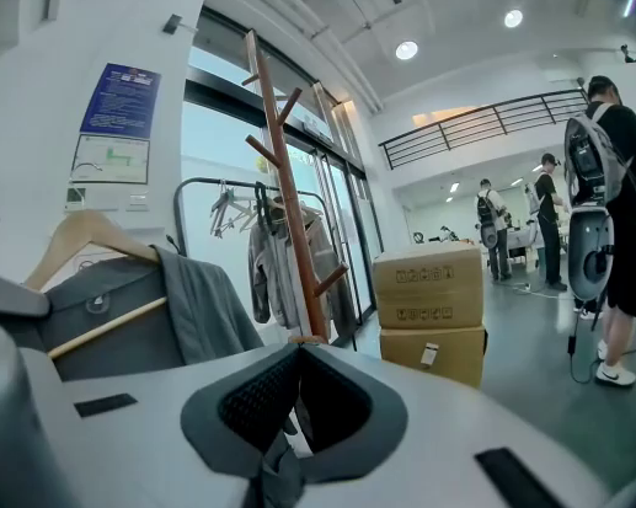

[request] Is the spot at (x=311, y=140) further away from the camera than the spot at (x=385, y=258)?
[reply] yes
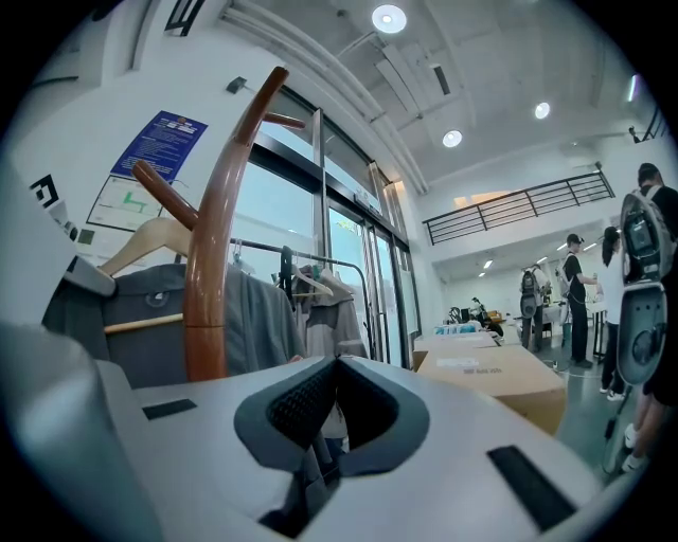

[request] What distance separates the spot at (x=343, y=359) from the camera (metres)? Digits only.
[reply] 0.10
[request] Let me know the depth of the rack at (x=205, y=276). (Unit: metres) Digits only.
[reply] 0.10
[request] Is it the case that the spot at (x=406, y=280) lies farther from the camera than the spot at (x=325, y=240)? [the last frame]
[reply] yes
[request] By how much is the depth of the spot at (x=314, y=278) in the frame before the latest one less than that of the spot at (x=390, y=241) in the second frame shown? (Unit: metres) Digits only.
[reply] 2.34
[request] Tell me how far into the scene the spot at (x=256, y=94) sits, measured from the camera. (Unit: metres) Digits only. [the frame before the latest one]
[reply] 1.40
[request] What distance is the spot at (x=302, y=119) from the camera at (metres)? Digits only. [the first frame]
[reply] 1.99
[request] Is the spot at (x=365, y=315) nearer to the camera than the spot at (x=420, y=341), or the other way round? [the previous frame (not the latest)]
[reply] spot at (x=420, y=341)
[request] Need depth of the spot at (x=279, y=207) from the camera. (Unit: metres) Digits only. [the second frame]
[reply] 1.25
